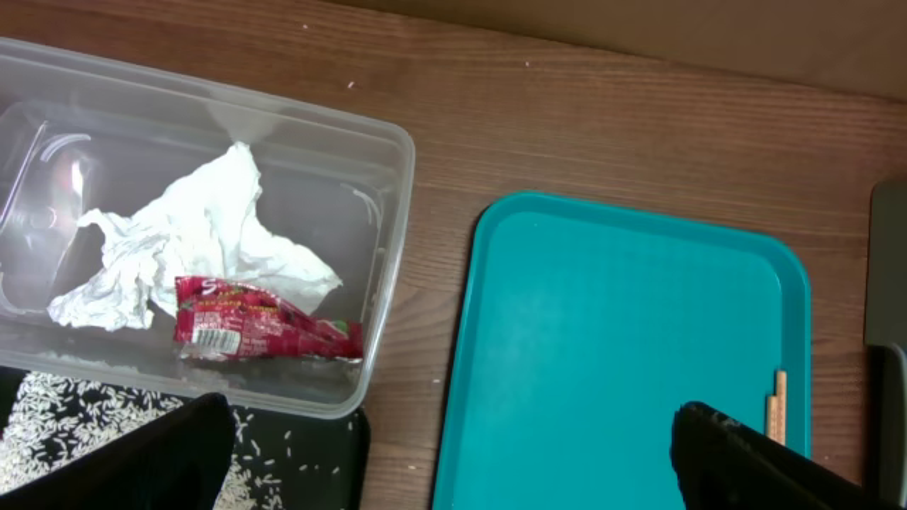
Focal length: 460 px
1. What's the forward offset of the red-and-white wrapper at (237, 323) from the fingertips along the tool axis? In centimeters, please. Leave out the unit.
20.2
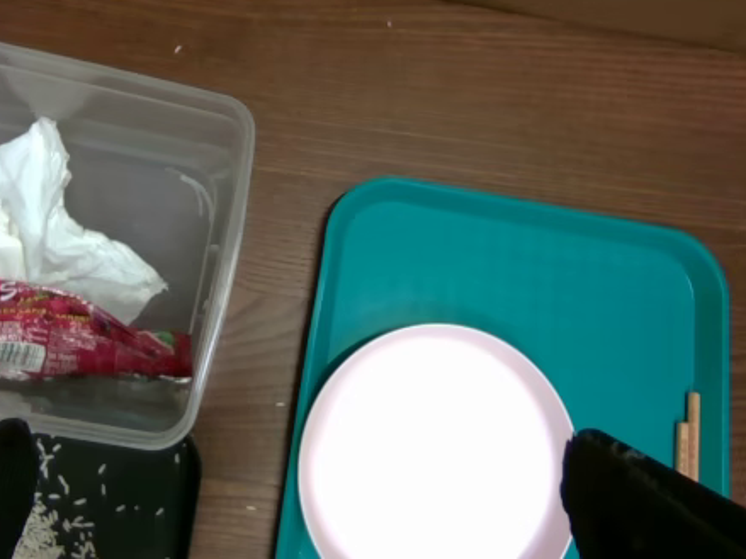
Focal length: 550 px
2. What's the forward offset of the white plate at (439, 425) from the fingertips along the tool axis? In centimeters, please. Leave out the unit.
21.3
